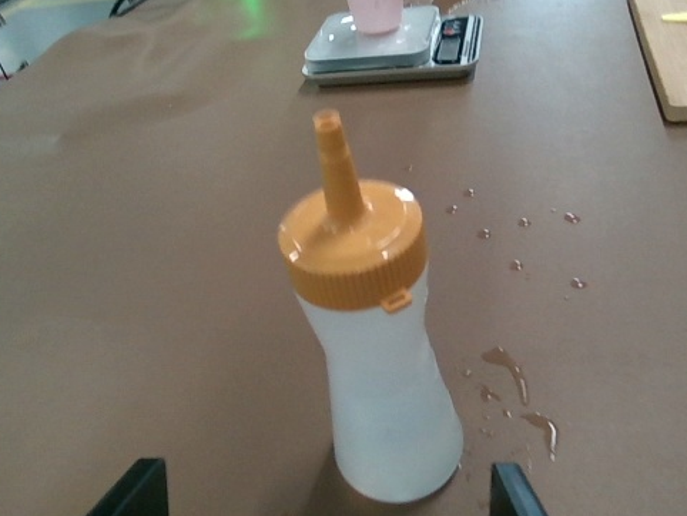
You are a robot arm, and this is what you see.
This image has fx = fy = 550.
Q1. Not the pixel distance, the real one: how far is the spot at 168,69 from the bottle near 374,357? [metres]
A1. 0.707

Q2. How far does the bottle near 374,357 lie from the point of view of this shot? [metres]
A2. 0.208

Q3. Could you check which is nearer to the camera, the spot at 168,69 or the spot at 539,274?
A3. spot at 539,274

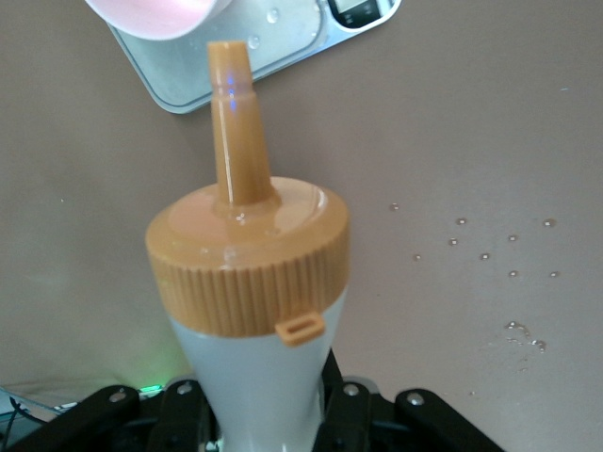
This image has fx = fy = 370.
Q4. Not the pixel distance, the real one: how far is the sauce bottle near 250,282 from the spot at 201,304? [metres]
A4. 0.011

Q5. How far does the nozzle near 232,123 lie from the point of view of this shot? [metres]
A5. 0.264

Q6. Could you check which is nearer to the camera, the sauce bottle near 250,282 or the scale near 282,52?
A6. sauce bottle

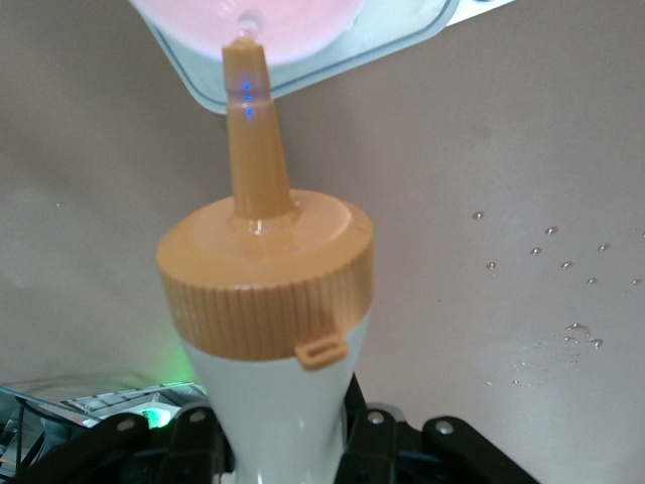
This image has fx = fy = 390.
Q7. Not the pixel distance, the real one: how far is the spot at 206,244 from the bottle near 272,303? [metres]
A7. 0.030

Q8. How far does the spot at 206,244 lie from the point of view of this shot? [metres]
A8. 0.093

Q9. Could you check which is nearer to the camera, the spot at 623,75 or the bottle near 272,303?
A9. bottle near 272,303

